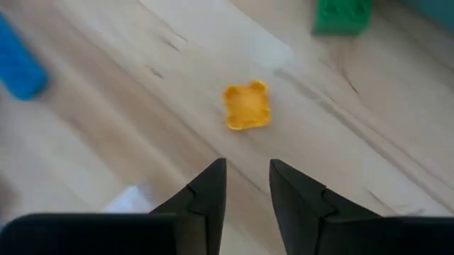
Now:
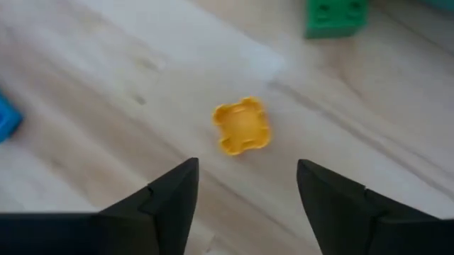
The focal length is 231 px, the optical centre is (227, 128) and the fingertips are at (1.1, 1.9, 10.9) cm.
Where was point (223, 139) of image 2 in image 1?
[229, 115]
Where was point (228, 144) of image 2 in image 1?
[233, 120]
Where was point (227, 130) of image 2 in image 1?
[233, 108]
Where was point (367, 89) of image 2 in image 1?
[364, 86]
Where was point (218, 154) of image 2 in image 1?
[222, 128]
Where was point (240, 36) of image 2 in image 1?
[254, 26]
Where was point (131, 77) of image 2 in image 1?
[152, 53]
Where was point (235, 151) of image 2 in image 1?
[238, 127]
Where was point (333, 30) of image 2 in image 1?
[338, 29]
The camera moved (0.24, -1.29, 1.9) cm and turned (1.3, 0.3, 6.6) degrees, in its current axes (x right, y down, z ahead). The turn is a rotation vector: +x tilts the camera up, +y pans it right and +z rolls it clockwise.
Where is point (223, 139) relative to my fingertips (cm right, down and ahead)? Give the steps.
In image 1: (229, 115)
Lens distortion: small
With the camera's turn undone = (229, 115) rotated by (-1.3, -0.3, -6.6) degrees = (227, 120)
Shift in y = 120 - 139 = -19 px
Pixels from centre = 120 - 128 = -8 px
Depth = (focal length × move down - pixels from centre × move ahead) / shift = (231 × (-1.29) - (-8) × 1.9) / (-19) = (-297.99 - (-15.2)) / (-19) = -282.79 / (-19) = 14.9 cm
Right of the camera = (x - centre x) × depth / focal length = (223 - 227) × 14.9 / 231 = -0.3 cm
Down from the camera = (y - centre y) × depth / focal length = (139 - 128) × 14.9 / 231 = 0.7 cm
From the fingertips = (right, down, depth) - fingertips = (-0.3, 0.7, 14.9) - (1.1, 1.9, 10.9) = (-1.4, -1.2, 4.0) cm
Between the fingers? no
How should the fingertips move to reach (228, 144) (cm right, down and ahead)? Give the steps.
In image 1: (233, 120)
Lens distortion: small
With the camera's turn undone = (233, 120) rotated by (-1.3, -0.3, -6.6) degrees = (231, 125)
Shift in y = 125 - 144 = -19 px
Pixels from centre = 125 - 128 = -3 px
Depth = (focal length × move down - pixels from centre × move ahead) / shift = (231 × (-1.29) - (-3) × 1.9) / (-19) = (-297.99 - (-5.7)) / (-19) = -292.29 / (-19) = 15.4 cm
Right of the camera = (x - centre x) × depth / focal length = (228 - 227) × 15.4 / 231 = 0.1 cm
Down from the camera = (y - centre y) × depth / focal length = (144 - 128) × 15.4 / 231 = 1.1 cm
From the fingertips = (right, down, depth) - fingertips = (0.1, 1.1, 15.4) - (1.1, 1.9, 10.9) = (-1.0, -0.8, 4.5) cm
Between the fingers? no
